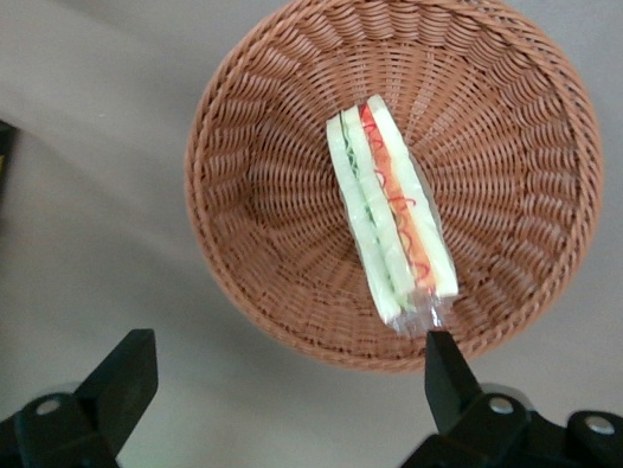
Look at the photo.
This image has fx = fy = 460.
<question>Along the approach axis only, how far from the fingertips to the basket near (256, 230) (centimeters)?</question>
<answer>22.2</answer>
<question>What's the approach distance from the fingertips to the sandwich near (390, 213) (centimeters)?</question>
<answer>12.6</answer>
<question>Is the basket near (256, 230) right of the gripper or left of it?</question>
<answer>left</answer>
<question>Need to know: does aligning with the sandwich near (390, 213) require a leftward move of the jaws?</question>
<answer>no</answer>
